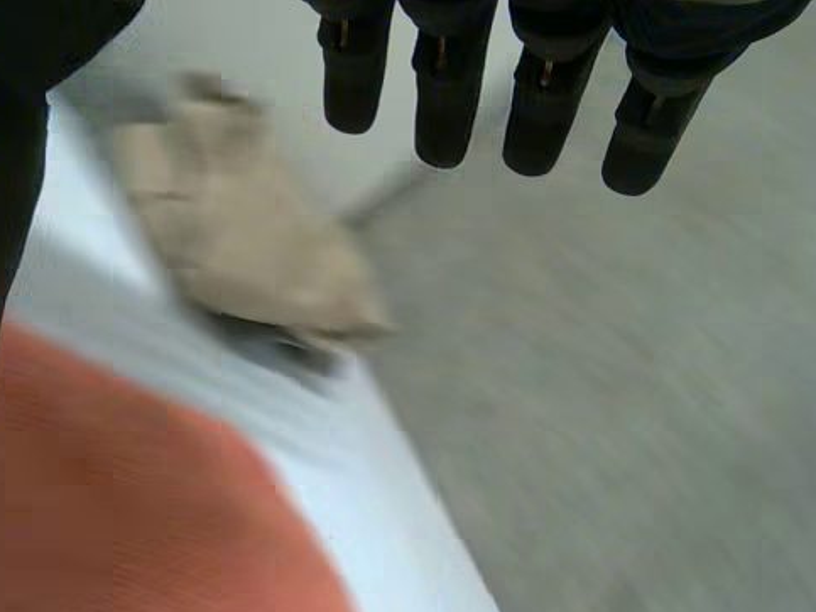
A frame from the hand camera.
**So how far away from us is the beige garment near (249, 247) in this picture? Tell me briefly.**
About 44.2 centimetres from the camera.

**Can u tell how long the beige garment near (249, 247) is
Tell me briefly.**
Around 21.7 centimetres, longest side.

